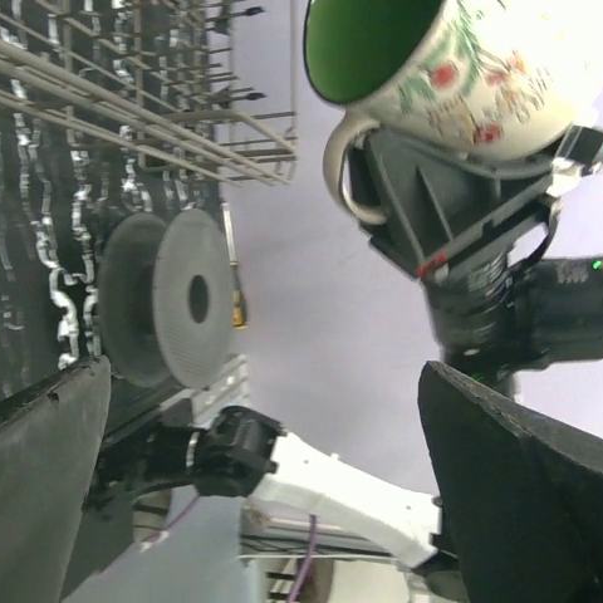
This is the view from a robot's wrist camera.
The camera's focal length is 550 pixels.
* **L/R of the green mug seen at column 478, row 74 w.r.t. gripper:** right
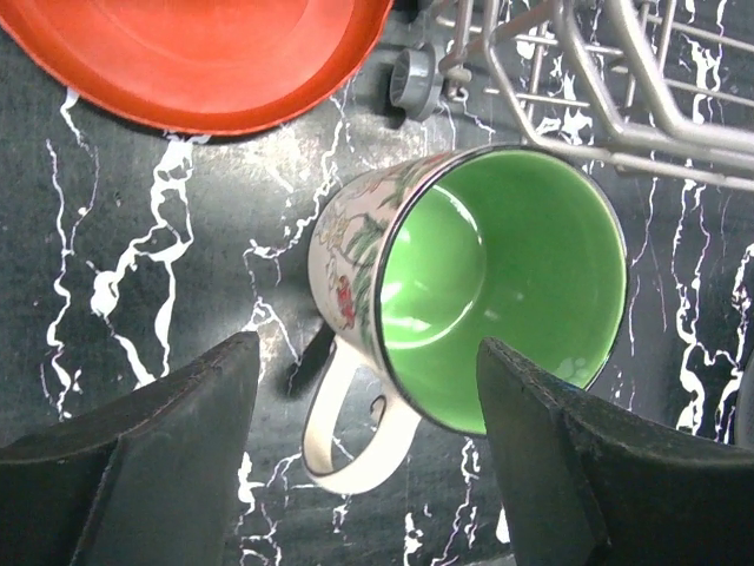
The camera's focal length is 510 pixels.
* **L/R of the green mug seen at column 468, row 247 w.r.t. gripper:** right
